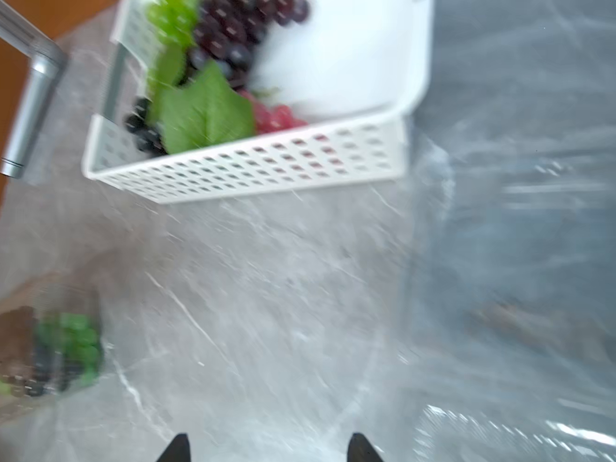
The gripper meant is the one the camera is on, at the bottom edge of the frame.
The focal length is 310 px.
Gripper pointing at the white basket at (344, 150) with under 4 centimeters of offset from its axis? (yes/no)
no
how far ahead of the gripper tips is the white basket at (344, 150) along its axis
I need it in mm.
155 millimeters
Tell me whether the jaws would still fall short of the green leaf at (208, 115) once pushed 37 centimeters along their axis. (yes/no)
no
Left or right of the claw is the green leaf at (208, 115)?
left
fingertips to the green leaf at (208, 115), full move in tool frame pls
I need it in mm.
left by 50 millimeters, up by 81 millimeters, forward by 215 millimeters
